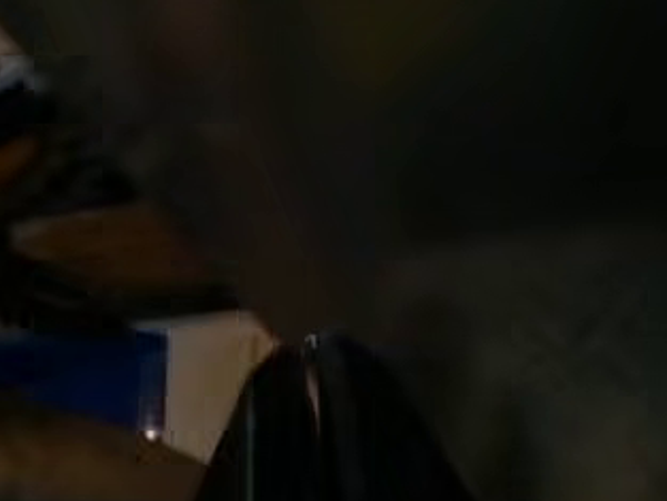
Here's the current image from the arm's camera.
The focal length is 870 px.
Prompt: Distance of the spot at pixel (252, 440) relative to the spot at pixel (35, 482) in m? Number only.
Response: 0.297

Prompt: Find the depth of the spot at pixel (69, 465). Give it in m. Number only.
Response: 0.363

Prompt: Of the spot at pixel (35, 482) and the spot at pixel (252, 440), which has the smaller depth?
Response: spot at pixel (252, 440)

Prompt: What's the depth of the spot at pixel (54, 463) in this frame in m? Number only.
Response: 0.358

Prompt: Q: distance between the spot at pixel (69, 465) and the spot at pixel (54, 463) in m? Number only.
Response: 0.007

